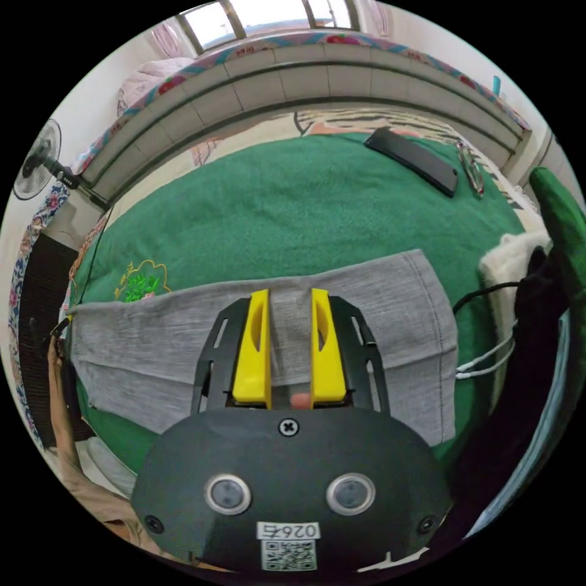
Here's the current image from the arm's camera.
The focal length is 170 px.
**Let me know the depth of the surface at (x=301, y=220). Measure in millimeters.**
218 millimeters

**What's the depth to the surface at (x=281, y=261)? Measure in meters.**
0.21 meters

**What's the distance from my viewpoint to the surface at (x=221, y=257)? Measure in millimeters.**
233 millimeters

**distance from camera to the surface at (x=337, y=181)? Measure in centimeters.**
22 centimeters

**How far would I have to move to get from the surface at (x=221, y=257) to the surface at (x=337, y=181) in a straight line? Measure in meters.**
0.21 meters

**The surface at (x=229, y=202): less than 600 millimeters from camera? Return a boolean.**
true

